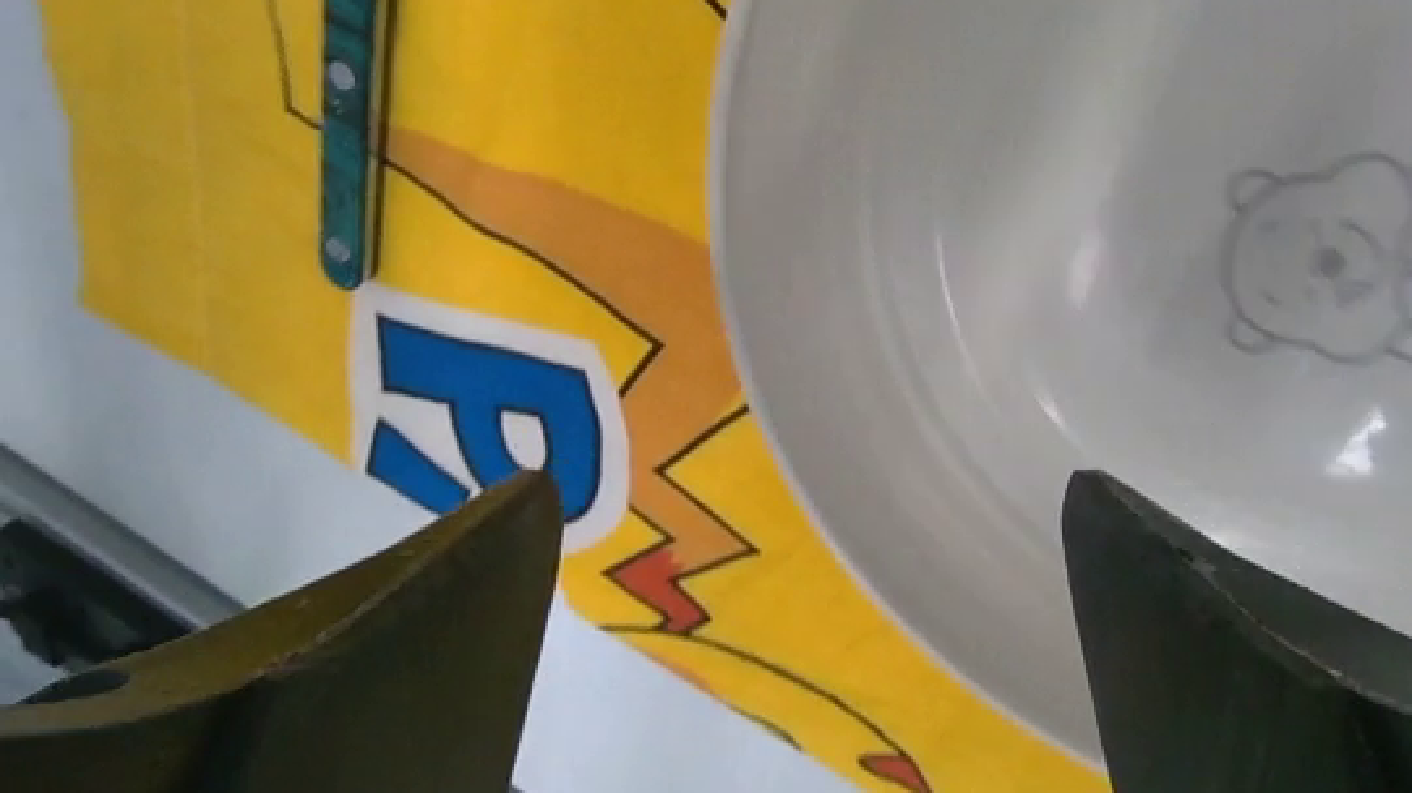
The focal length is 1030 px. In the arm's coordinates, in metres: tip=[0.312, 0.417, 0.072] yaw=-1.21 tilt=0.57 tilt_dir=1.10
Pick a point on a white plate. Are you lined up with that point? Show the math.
White plate: pixel (1191, 110)
Going straight down, the gripper lands at: (902, 369)
Error right in the picture ~ 0.041 m
Error up in the picture ~ 0.050 m
Picture right, in the arm's axes = (cos(yaw), sin(yaw)) = (cos(-1.21), sin(-1.21)) = (0.353, -0.936)
Picture up, in the arm's axes = (-sin(yaw), cos(yaw)) = (0.936, 0.353)
Move = error right * picture right + error up * picture up = 0.041 * (0.353, -0.936) + 0.050 * (0.936, 0.353) = (0.061, -0.021) m
Target = tip + move = (0.312, 0.417) + (0.061, -0.021) = (0.373, 0.396) m
Distance to move = sqrt(0.061**2 + (-0.021)**2) = 0.065 m
Lined up (within 0.02 m)? 0.065 >= 0.02, so no
